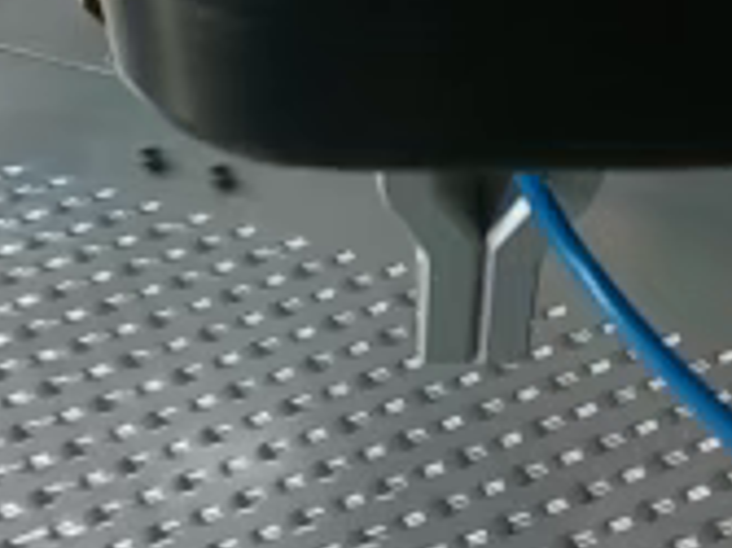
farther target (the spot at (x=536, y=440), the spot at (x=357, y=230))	The spot at (x=357, y=230)
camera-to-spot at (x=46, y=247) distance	49 cm
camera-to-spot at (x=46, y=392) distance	45 cm
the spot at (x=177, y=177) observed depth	52 cm
